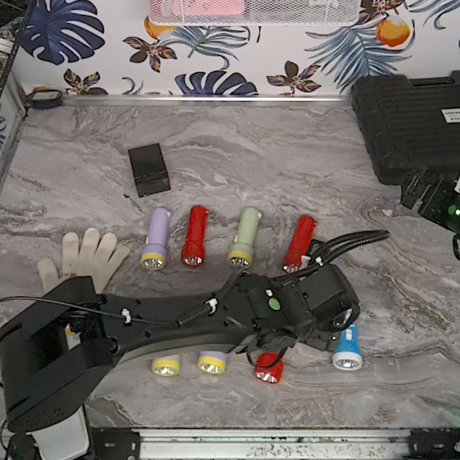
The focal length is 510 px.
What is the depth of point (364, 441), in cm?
78.9
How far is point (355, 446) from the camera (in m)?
0.776
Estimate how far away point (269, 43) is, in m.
1.162
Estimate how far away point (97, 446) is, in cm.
76.8
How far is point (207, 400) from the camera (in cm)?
82.3
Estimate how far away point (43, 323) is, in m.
0.462
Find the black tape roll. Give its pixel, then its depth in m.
(41, 97), 1.232 m
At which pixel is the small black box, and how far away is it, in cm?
(147, 163), 107.4 cm
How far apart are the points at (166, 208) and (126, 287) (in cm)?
17.2
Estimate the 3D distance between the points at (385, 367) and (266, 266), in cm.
26.9
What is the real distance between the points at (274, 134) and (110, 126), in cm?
38.7
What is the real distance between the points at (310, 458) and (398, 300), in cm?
31.1
